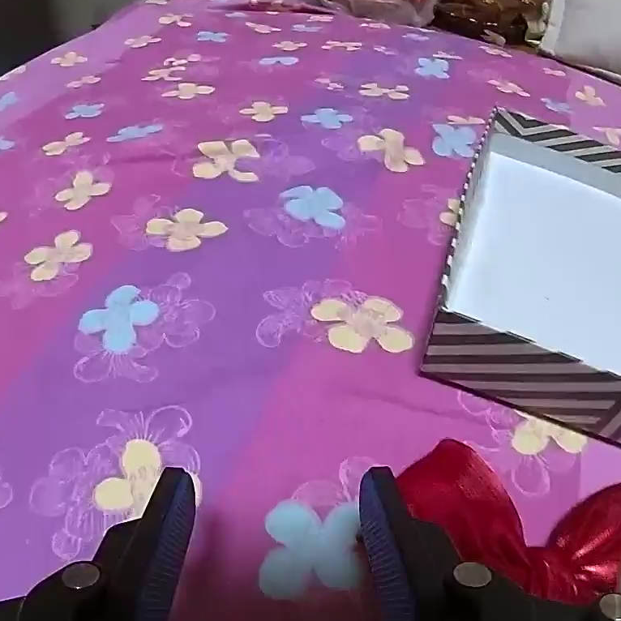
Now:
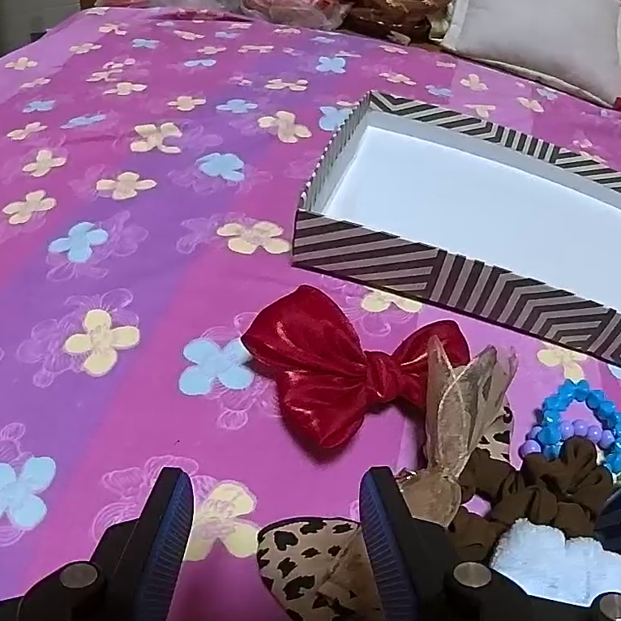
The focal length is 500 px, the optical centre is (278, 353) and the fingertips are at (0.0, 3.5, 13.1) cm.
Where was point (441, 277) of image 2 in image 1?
out of view
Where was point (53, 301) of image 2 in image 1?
[80, 417]
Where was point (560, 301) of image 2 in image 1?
out of view
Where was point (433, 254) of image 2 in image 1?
out of view
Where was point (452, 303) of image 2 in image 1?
out of view
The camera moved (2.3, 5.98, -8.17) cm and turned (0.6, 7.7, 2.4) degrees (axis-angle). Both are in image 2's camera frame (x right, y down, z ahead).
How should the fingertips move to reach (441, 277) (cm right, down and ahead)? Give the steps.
Same point in image 1: out of view, so can't triangulate
Depth by eye: about 25.3 cm
Right of the camera: about 8.6 cm
Down from the camera: about -4.0 cm
From the fingertips = (right, down, depth) - fingertips = (8.6, -4.0, 25.3) - (0.0, 3.5, 13.1) = (8.6, -7.5, 12.2) cm
Would the fingertips close on that exact spot? no
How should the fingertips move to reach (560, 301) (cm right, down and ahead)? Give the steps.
Same point in image 1: out of view, so can't triangulate
Depth by eye: about 23.5 cm
Right of the camera: about 15.0 cm
Down from the camera: about -2.8 cm
From the fingertips = (right, down, depth) - fingertips = (15.0, -2.8, 23.5) - (0.0, 3.5, 13.1) = (15.0, -6.3, 10.4) cm
Would the fingertips close on that exact spot? no
